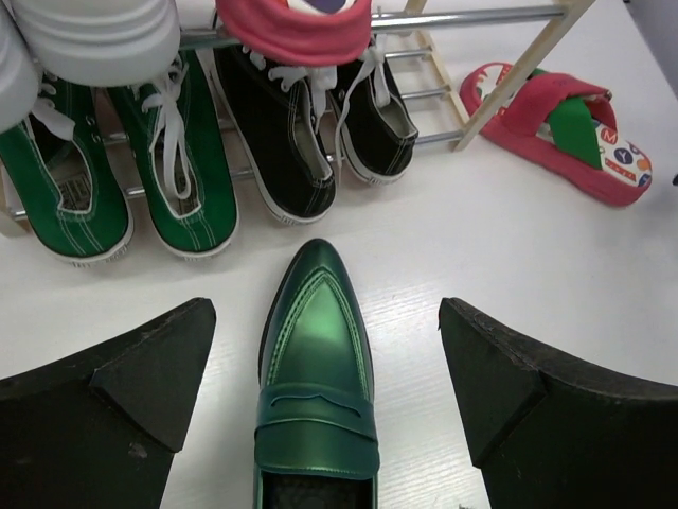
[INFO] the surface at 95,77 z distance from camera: 0.189m
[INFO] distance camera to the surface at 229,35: 0.230m
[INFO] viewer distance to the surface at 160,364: 0.107m
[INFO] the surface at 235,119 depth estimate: 0.375m
